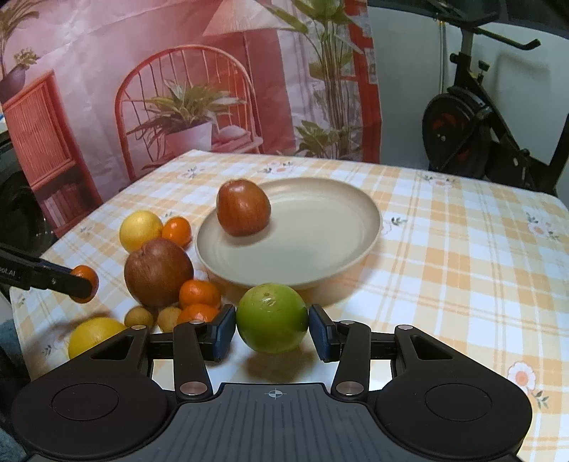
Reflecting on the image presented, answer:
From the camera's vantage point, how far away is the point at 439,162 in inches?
45.10

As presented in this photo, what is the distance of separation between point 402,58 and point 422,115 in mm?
357

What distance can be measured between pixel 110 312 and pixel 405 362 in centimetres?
28.5

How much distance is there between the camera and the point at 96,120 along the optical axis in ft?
1.804

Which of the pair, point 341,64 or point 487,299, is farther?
point 341,64

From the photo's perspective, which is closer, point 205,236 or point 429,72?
point 205,236

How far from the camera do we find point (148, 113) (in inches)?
23.99

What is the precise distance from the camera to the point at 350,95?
806 millimetres

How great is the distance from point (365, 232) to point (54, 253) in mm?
533

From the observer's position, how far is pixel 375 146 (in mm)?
963

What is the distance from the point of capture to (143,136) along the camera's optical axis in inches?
25.20

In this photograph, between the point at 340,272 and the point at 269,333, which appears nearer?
the point at 269,333

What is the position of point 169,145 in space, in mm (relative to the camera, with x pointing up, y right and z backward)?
(297, -299, -688)

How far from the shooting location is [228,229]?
0.947 ft

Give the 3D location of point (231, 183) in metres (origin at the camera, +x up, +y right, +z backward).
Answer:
(0.072, -0.046, -0.289)

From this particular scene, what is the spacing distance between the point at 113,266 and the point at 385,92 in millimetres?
1428

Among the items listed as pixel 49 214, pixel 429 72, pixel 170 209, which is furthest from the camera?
pixel 429 72

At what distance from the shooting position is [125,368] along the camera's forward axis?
0.060m

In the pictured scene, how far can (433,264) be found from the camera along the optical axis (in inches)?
8.65

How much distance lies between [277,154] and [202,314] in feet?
2.495

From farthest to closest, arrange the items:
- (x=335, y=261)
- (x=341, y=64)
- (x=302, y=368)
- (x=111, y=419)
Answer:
(x=341, y=64), (x=335, y=261), (x=302, y=368), (x=111, y=419)

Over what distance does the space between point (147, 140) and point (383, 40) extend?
4.031 ft

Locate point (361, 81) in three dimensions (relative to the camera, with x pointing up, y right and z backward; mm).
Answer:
(606, 323, -786)
